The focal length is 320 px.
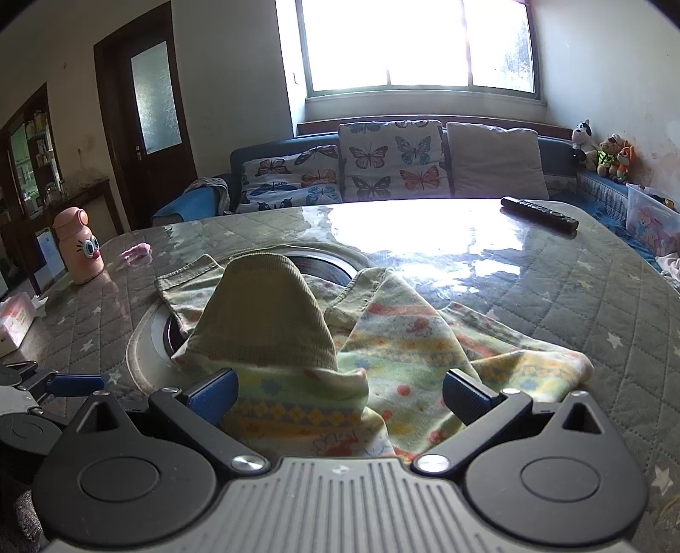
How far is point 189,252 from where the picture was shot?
1.664 feet

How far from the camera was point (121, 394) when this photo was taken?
0.24 metres

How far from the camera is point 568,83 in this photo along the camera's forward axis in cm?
146.4

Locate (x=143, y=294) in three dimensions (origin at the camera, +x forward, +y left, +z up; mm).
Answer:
(400, 288, 1)

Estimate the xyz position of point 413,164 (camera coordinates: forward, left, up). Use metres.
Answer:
(1.597, -0.402, 0.714)

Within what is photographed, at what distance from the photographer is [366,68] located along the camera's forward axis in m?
2.10

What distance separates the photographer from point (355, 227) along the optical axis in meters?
0.50

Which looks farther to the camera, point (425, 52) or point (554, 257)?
point (425, 52)

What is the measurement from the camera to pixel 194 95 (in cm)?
168.3

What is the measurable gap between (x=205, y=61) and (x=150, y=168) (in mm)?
1081

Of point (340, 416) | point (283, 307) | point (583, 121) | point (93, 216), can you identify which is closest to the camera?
point (340, 416)

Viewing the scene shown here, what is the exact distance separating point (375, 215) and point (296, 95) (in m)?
1.88

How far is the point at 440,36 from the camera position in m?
1.84

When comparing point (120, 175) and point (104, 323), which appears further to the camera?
point (120, 175)

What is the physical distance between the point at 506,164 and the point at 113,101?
9.822 feet

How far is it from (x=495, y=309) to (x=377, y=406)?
170 millimetres

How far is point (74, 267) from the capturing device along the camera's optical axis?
1.488 feet

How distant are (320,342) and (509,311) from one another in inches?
8.45

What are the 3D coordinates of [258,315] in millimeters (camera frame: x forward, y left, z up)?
(185, 49, -12)

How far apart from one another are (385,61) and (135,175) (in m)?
2.34

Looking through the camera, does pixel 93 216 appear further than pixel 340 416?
Yes

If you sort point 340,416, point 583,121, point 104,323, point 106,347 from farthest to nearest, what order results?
point 583,121 → point 104,323 → point 106,347 → point 340,416

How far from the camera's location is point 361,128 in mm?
1598
